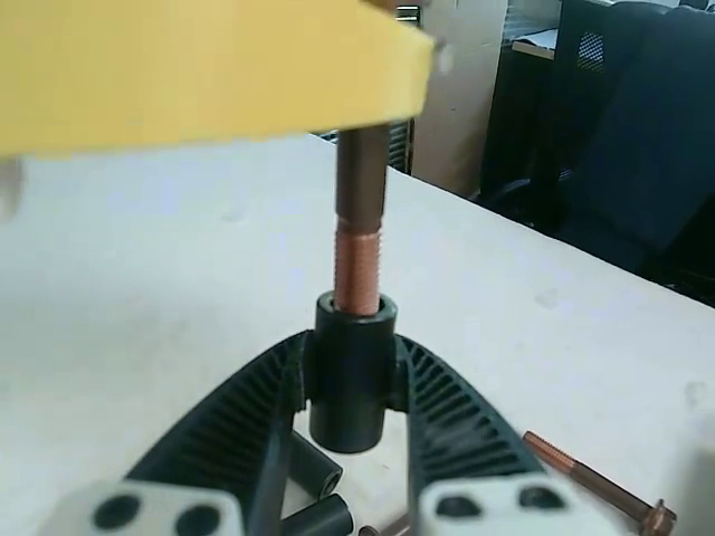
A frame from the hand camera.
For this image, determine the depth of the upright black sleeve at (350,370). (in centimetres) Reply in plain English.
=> The camera is 12.0 cm from the upright black sleeve at (350,370).
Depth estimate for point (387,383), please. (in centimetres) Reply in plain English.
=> Estimated at 12.6 cm.
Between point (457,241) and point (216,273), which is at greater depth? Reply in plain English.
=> Point (457,241) is farther.
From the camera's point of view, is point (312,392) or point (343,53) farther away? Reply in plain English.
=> That's point (312,392).
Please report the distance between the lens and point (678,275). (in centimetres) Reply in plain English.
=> 60.9 cm, roughly.
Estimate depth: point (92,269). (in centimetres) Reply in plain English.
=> 34.7 cm.
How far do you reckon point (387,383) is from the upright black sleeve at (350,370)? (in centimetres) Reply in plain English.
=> Roughly 1.2 cm in a straight line.
